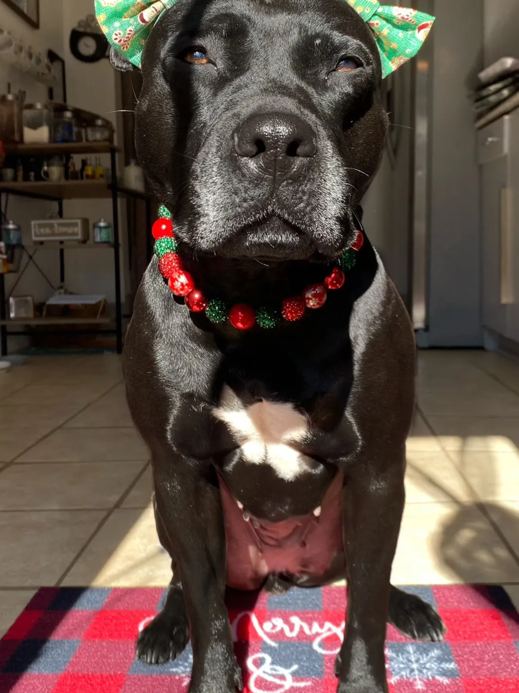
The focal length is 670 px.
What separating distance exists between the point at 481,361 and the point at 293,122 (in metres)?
3.08

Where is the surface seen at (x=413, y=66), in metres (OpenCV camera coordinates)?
(0.93, -1.69, 3.96)

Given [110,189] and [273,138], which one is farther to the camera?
[110,189]

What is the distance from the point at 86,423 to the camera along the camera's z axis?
256cm

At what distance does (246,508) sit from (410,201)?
11.0ft

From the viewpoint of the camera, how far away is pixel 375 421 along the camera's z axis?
3.02 feet

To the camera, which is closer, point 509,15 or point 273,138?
point 273,138

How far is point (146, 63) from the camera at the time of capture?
95cm

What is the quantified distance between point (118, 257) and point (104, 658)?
328 centimetres

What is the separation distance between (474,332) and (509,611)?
293 cm

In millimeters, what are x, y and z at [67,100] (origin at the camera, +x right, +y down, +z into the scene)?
(-1540, -1972, 5221)

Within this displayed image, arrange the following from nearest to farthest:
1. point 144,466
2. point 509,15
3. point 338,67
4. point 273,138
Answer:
point 273,138 < point 338,67 < point 144,466 < point 509,15

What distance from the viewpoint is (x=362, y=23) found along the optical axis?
96cm

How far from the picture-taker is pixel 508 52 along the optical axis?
372cm

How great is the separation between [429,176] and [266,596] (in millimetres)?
3188

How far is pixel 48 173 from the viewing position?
13.4ft

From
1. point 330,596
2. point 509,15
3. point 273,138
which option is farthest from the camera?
point 509,15

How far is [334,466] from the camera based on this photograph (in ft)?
3.26

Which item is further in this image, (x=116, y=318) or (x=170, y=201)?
(x=116, y=318)

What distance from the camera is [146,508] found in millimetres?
1735

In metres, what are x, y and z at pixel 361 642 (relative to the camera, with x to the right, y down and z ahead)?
(0.14, 0.42, 0.98)

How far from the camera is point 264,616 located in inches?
48.8

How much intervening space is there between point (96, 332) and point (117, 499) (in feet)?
8.95
